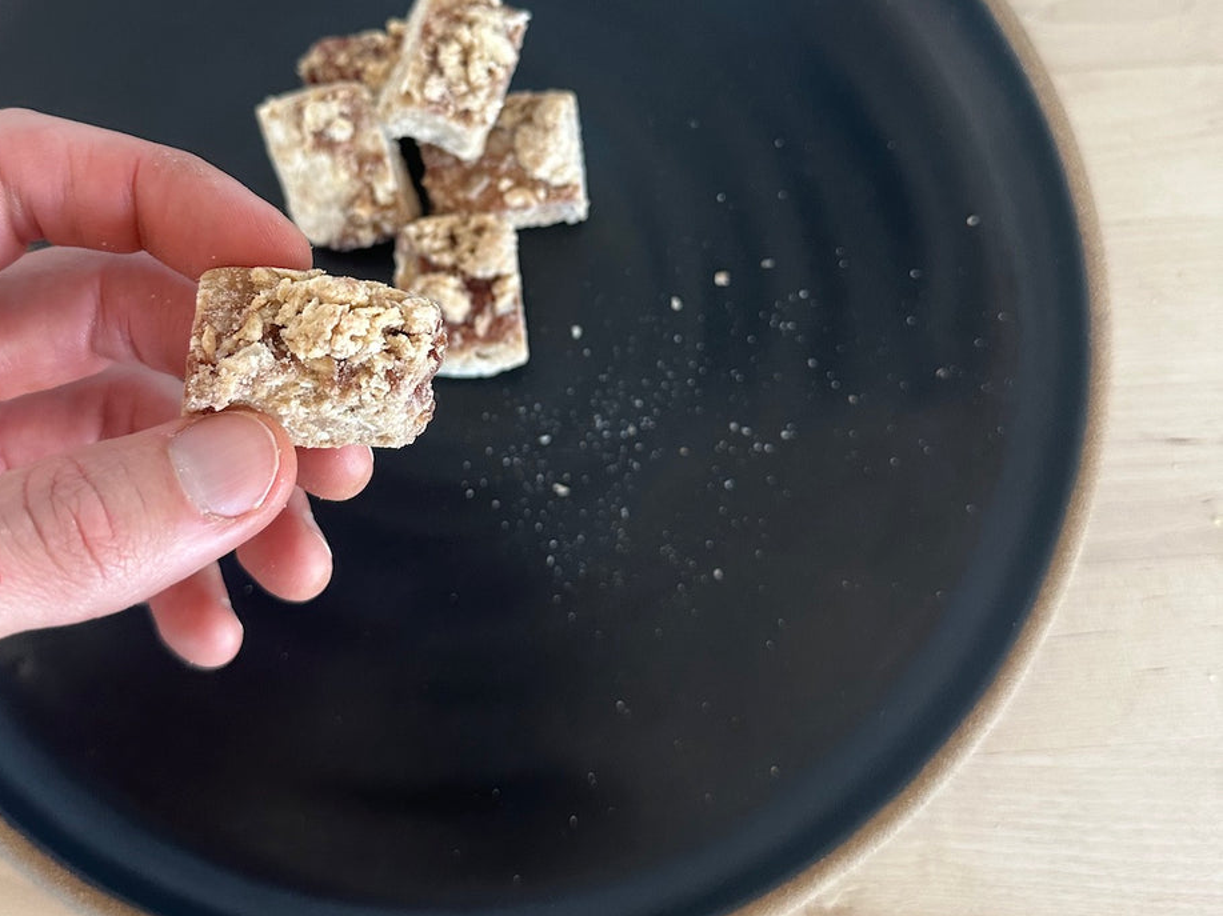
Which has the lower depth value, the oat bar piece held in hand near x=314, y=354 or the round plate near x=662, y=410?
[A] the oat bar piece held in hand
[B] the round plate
A
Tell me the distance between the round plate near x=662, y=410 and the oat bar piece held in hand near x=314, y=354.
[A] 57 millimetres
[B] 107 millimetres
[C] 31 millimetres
B
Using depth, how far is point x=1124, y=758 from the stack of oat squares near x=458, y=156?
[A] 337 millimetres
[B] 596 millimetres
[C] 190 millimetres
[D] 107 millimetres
C
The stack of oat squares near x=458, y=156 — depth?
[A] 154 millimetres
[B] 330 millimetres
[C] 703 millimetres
B
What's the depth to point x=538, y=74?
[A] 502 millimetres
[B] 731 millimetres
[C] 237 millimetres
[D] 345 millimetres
D
